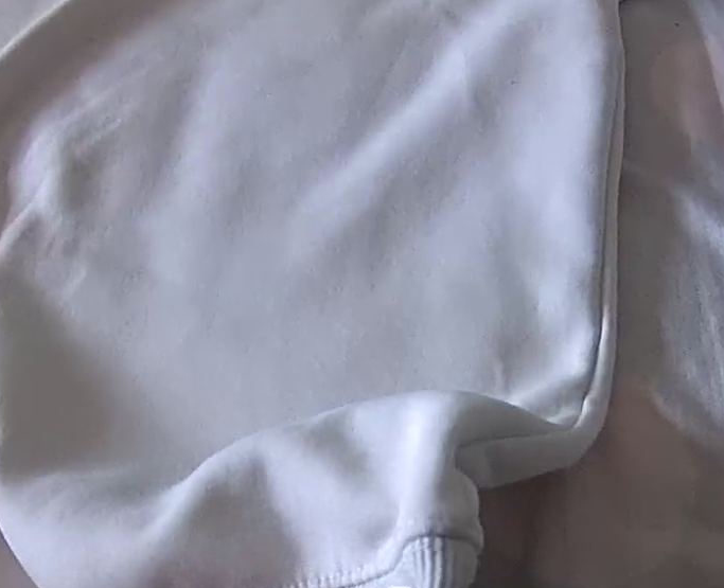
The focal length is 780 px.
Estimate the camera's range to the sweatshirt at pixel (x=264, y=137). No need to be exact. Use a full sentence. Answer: The sweatshirt at pixel (x=264, y=137) appears at a camera distance of 13 inches.
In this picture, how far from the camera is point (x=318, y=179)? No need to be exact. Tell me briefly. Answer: Point (x=318, y=179) lies at roughly 12 inches from the camera.
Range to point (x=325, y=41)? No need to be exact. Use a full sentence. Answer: From where the picture was taken, point (x=325, y=41) is about 13 inches away.
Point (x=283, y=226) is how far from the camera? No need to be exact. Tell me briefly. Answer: The scene depth at point (x=283, y=226) is 12 inches.
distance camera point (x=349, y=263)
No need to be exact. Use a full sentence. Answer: Seen from the camera, point (x=349, y=263) lies at a depth of 11 inches.
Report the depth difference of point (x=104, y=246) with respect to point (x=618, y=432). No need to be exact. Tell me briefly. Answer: The extra depth of point (x=104, y=246) over point (x=618, y=432) is 3 inches.
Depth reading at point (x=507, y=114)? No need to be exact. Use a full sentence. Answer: The estimated depth of point (x=507, y=114) from the camera is 12 inches.
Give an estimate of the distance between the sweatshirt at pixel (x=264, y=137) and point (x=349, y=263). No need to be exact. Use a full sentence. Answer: Going straight from the sweatshirt at pixel (x=264, y=137) to point (x=349, y=263) covers 3 inches.
